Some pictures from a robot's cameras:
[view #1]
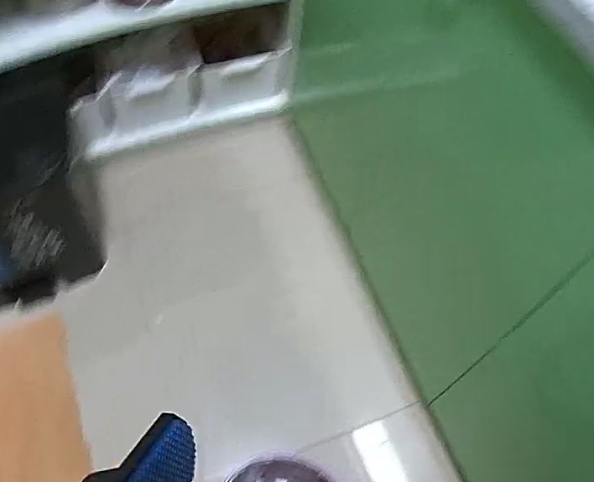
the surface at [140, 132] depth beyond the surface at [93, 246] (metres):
0.162
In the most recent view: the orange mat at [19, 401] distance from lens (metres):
0.946
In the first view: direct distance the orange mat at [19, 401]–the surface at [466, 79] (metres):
1.023
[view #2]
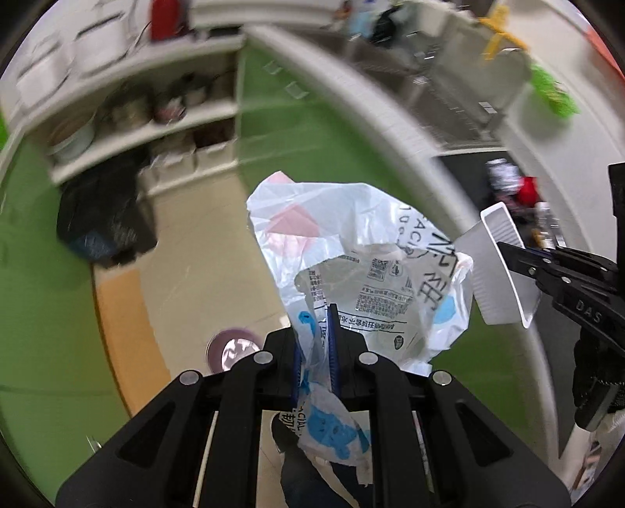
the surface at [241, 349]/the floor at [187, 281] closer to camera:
surface at [241, 349]
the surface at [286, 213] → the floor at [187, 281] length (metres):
1.003
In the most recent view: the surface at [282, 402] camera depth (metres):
0.065
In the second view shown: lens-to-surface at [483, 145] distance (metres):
0.403
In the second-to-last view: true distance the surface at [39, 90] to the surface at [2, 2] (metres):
0.285
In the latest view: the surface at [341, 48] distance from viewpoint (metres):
0.698
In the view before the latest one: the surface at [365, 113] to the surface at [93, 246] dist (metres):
0.620
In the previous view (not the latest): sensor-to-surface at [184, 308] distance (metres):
1.073
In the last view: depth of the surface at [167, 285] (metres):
0.915
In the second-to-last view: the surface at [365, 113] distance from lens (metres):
0.843
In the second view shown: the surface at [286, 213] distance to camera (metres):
0.106
